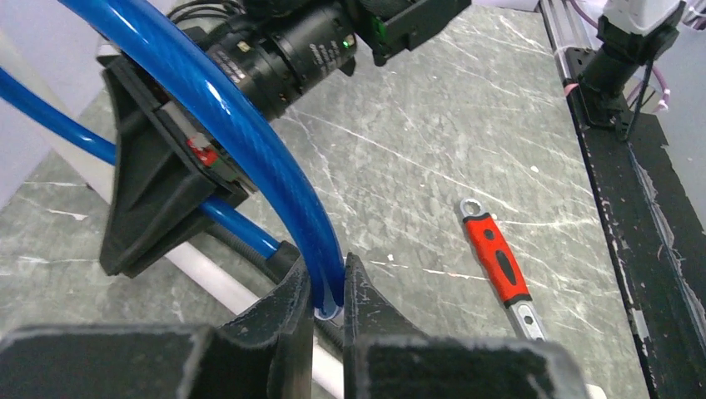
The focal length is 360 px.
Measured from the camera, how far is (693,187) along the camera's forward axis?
0.458 m

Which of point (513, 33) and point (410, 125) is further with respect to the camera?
point (513, 33)

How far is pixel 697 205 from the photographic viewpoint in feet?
1.453

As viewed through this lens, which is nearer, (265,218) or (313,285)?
(313,285)

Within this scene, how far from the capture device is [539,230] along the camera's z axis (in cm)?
41.8

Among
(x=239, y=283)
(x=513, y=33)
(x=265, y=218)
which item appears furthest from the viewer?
(x=513, y=33)

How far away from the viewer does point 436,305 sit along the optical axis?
14.41 inches

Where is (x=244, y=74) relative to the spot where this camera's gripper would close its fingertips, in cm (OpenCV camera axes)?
(-5.4, -8.9, 5.2)

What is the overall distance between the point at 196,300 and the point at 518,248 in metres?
0.349

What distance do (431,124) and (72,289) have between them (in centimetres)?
46.0

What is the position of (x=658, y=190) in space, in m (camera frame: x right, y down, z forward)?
(0.390, -0.014, 0.451)

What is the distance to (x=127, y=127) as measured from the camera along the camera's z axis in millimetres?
201

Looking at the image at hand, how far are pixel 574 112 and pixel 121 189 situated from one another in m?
0.574

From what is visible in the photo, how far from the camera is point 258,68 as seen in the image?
0.666 ft

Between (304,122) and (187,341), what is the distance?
476 millimetres

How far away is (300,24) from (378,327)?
0.694 ft

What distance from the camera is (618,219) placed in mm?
430

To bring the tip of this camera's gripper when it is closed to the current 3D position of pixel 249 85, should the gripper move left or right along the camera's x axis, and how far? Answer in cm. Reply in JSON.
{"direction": "left", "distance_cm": 5.2}

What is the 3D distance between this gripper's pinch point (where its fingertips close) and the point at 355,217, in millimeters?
266

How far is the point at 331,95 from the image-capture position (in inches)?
20.47

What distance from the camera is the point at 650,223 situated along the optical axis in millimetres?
429

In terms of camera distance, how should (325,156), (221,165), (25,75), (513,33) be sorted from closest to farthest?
(221,165) → (25,75) → (325,156) → (513,33)

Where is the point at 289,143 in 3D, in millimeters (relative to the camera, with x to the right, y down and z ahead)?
(-82, -76, 469)

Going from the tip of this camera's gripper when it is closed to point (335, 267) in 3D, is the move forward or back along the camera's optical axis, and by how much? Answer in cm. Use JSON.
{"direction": "back", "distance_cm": 4.0}

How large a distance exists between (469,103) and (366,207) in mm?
238

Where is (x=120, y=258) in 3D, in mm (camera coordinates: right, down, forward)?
(-130, 32, 200)

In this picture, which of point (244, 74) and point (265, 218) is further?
point (265, 218)
